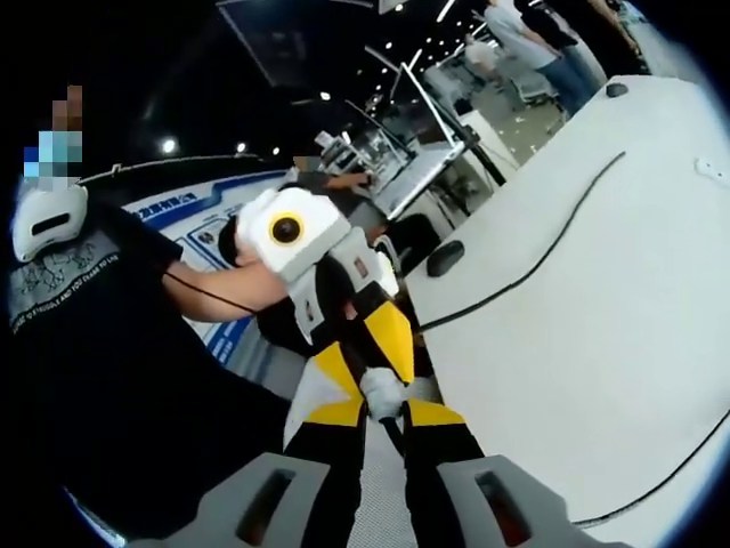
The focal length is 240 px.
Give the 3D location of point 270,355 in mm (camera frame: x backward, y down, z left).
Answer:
(-1488, 489, 712)

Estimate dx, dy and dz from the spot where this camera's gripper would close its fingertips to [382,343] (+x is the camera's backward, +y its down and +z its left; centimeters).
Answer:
(-1.9, -2.6, 0.0)

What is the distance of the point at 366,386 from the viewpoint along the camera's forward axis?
0.117 meters

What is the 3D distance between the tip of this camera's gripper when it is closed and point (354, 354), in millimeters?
34

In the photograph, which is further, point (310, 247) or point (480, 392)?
point (480, 392)

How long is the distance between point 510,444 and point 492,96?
4.836 metres

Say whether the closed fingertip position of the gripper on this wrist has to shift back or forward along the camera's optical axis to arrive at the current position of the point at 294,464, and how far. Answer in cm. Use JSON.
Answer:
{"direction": "back", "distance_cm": 7.2}

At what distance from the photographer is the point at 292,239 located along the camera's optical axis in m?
0.165

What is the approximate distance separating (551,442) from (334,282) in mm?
257

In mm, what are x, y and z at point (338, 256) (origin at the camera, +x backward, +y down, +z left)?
(-185, -21, 29)

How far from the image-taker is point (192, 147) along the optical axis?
1853mm

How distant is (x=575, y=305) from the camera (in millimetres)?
218

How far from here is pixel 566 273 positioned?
253 millimetres

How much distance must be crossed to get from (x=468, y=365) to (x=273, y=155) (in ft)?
13.823

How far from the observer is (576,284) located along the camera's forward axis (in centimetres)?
23.0

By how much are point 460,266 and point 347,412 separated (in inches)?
16.63

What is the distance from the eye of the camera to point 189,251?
1.433 m

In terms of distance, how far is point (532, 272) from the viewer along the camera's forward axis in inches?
12.01

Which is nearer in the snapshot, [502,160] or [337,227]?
[337,227]

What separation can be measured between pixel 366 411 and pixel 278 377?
1533mm

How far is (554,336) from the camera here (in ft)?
0.730

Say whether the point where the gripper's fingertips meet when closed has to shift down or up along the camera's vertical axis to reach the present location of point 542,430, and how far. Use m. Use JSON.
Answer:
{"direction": "down", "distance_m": 0.085}

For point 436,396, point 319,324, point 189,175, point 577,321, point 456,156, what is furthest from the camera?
point 189,175

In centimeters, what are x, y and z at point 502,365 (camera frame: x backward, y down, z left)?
(-25.9, 10.2, -15.8)

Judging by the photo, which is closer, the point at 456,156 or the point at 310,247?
the point at 310,247

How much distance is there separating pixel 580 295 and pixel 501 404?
0.542 feet

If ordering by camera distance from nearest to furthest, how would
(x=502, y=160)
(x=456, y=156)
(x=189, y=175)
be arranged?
(x=456, y=156)
(x=502, y=160)
(x=189, y=175)
